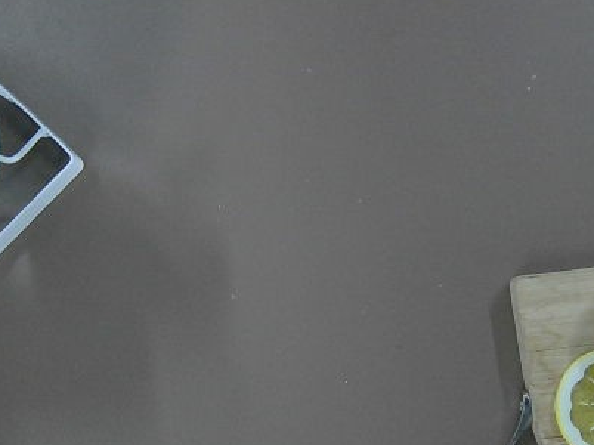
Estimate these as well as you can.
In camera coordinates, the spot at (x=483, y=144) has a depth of 38.6 centimetres.
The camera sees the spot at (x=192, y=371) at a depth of 38.1 centimetres.
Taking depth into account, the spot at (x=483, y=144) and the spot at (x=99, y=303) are 23.5 centimetres apart.
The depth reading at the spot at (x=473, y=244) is 37.6 centimetres.
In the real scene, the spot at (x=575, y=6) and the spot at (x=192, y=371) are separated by 30.2 centimetres, point to point.
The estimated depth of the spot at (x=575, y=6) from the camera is 39.5 centimetres.
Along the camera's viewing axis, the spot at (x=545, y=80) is 38.9 centimetres out.
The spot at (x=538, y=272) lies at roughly 36.9 centimetres from the camera.
